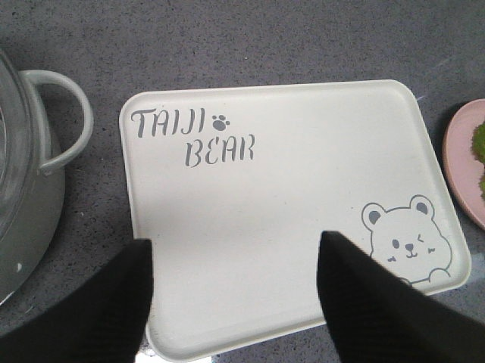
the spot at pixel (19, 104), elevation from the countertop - 13 cm
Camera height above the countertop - 37 cm
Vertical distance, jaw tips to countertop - 25 cm
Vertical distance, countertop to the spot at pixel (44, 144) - 12 cm
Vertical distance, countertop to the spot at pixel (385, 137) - 0 cm
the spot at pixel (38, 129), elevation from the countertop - 12 cm
